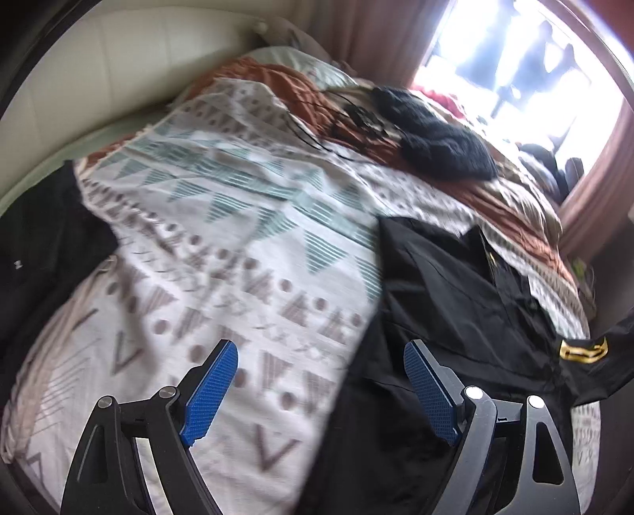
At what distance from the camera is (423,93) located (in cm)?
112.4

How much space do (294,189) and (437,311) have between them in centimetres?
29.1

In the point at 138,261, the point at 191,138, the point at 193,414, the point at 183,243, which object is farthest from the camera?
the point at 191,138

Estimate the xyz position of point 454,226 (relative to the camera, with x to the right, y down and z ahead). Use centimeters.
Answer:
(32.6, -11.6, 51.4)

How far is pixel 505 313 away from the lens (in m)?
0.36

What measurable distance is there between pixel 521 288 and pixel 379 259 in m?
0.39

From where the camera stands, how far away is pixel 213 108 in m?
0.46

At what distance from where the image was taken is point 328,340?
0.25m

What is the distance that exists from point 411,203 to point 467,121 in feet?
4.15

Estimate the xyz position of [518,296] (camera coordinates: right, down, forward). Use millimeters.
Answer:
(440, 49, 405)

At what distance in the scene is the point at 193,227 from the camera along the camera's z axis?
0.29 metres

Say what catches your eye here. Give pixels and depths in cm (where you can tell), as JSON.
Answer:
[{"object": "large black garment", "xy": [448, 317], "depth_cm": 29.3}, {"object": "patterned bedspread", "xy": [238, 246], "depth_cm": 29.1}, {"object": "thin black cable", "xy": [360, 121]}, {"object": "cream padded headboard", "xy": [119, 71]}]

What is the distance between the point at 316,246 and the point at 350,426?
0.23m

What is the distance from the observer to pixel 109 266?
206 mm

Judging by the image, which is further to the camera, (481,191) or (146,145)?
(481,191)

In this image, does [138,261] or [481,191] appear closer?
[138,261]

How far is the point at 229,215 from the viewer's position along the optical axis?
0.32m

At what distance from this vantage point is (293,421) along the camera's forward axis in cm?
18.2
